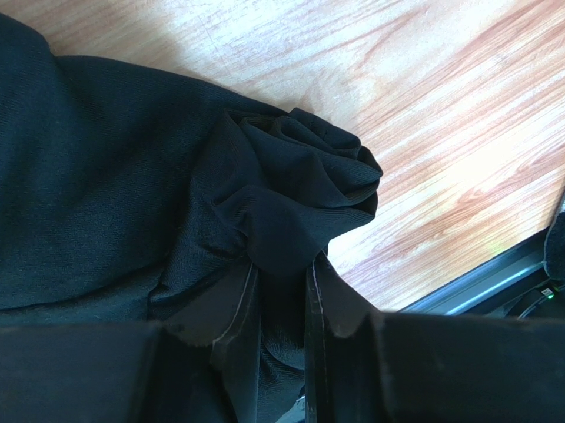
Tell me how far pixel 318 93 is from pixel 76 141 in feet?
0.279

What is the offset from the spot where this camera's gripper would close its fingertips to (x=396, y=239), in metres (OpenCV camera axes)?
(0.065, -0.001, 0.063)

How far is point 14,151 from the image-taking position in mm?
115

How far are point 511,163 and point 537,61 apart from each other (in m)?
0.057

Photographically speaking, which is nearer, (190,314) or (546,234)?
(190,314)

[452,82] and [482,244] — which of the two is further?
[482,244]

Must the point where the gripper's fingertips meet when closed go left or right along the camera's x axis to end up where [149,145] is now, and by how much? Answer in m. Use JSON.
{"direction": "left", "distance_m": 0.044}

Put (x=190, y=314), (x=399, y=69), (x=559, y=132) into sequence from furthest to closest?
(x=559, y=132), (x=399, y=69), (x=190, y=314)

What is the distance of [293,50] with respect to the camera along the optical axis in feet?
0.424

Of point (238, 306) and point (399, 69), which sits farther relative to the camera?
point (399, 69)

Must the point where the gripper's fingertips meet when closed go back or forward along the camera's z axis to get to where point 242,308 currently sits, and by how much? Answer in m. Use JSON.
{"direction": "back", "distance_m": 0.060}

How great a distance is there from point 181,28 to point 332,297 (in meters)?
0.090

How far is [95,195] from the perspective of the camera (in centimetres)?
13.1

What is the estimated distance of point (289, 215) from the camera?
0.126 meters

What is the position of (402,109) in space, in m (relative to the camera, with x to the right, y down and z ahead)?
(0.051, -0.043, 0.160)

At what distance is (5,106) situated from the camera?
4.22 inches

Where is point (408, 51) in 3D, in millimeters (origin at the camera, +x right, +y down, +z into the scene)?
(48, -62, 145)

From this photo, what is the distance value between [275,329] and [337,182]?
58mm

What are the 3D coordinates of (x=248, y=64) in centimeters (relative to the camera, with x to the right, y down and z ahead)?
(-1.1, -5.0, 12.7)

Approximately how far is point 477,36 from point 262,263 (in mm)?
125

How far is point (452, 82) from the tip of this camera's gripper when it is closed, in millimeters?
103

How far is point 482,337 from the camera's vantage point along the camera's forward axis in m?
0.033

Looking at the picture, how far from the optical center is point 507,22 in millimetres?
152

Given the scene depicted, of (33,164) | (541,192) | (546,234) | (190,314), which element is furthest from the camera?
(546,234)

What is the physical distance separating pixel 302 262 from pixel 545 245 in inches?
9.15

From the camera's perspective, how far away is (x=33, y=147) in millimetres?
117

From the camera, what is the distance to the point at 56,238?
133 millimetres
